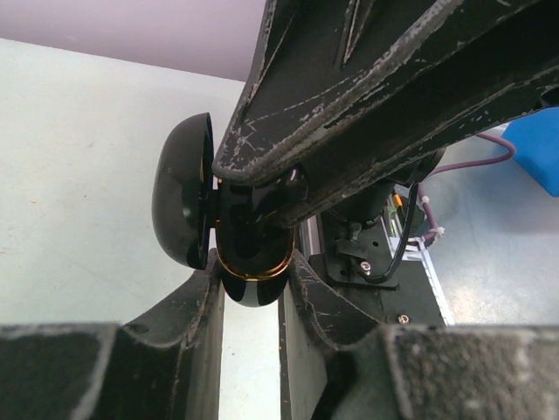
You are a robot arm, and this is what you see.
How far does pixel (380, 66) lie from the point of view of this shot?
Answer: 2.9 inches
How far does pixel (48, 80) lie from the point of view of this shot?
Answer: 18.7 inches
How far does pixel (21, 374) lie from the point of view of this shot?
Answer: 1.2 inches
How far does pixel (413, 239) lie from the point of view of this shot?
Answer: 16.2 inches
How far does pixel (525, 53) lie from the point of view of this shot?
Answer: 3.0 inches
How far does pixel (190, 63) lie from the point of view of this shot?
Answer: 24.0 inches
